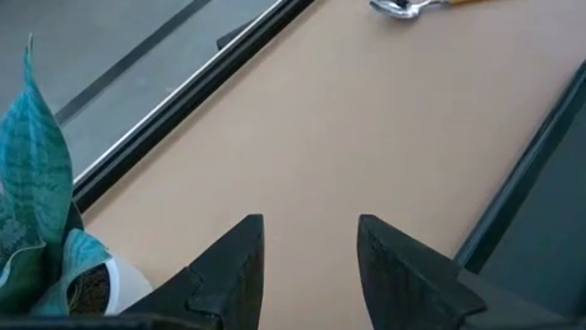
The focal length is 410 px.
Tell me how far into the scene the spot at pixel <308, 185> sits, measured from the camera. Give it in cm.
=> 39.3 centimeters
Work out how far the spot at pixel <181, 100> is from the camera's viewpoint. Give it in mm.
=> 452 millimeters
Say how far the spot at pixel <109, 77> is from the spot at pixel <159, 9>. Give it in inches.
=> 18.7 inches
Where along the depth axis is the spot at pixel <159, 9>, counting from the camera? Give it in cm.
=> 202.0 centimeters
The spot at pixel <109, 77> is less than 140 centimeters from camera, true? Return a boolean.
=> False
